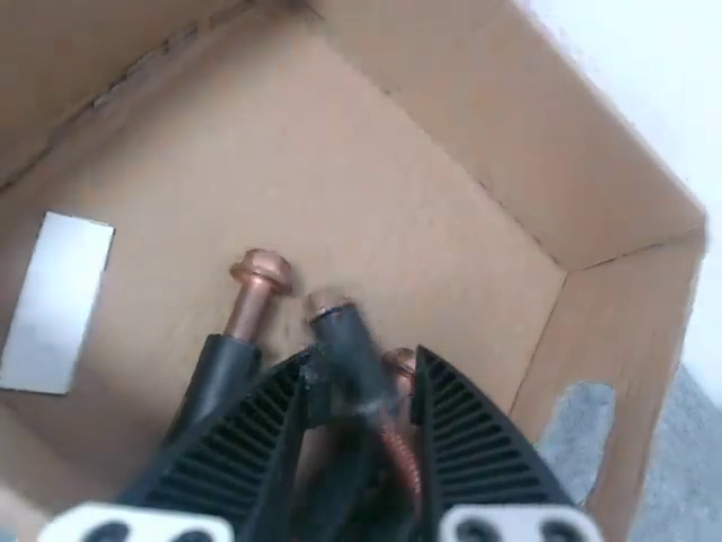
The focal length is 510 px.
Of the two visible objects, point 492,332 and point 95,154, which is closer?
point 95,154

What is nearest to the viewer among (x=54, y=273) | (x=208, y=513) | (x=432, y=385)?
(x=208, y=513)

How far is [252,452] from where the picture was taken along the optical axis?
0.093m

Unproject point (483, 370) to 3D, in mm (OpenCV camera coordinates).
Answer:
(45, 41, 207)

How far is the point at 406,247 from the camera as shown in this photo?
0.204 metres

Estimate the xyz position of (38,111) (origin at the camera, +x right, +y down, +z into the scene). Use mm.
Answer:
(-86, -41, 132)

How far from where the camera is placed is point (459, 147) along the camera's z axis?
0.221 metres

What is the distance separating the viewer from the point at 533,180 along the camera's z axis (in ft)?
0.718

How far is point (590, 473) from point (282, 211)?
134 mm

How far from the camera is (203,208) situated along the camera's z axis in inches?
6.66

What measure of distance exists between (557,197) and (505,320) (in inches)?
2.27

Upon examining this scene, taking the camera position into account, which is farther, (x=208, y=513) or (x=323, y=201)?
(x=323, y=201)

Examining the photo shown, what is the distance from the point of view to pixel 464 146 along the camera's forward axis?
220mm

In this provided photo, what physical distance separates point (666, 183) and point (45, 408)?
0.725 ft

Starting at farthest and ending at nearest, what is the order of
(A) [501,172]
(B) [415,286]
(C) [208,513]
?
1. (A) [501,172]
2. (B) [415,286]
3. (C) [208,513]

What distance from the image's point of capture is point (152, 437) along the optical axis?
14.7cm

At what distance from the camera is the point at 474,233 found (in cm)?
22.2

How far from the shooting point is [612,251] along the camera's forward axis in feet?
0.752

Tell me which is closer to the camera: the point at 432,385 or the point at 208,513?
the point at 208,513

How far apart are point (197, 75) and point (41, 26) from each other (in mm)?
69

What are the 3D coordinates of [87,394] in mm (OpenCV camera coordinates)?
(-79, 34, 142)

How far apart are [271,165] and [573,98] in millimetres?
113

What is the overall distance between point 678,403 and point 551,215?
12.4 centimetres
